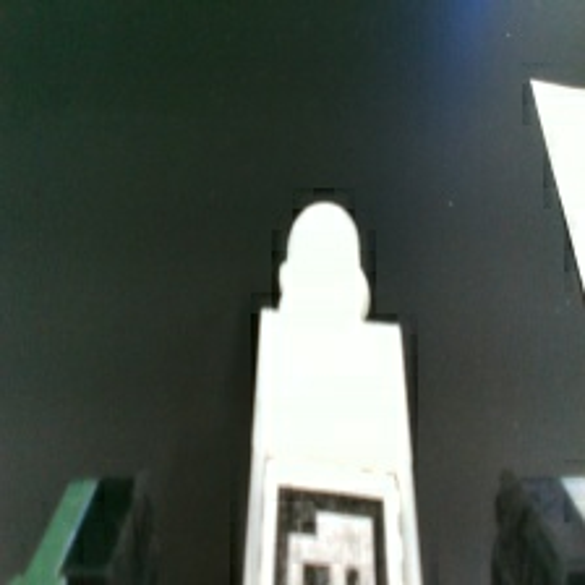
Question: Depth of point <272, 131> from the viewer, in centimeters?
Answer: 16.0 cm.

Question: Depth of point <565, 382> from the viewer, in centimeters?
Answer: 12.5 cm.

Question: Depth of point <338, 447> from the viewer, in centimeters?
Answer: 7.9 cm.

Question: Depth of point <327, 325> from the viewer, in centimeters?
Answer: 8.9 cm.

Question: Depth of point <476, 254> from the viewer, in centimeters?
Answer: 14.2 cm.

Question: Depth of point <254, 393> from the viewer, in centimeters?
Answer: 11.8 cm.

